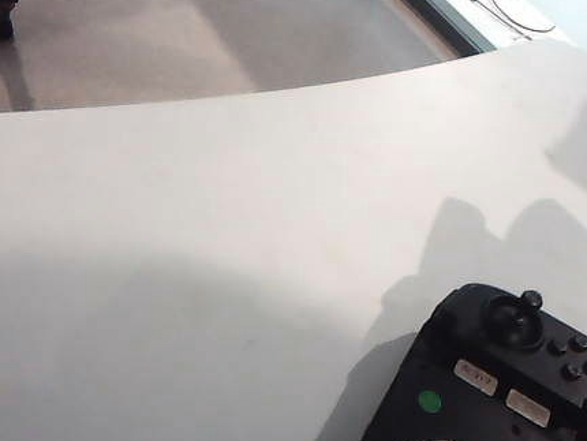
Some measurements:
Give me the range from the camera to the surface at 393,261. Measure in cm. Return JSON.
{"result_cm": 34.9}

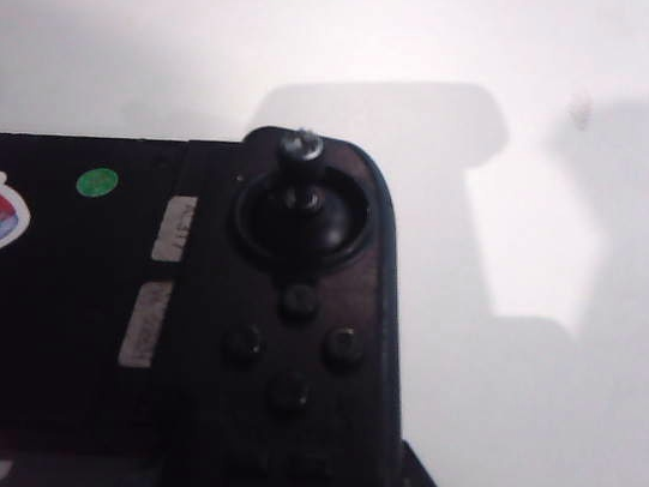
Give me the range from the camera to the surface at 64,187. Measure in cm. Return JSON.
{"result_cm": 14.0}

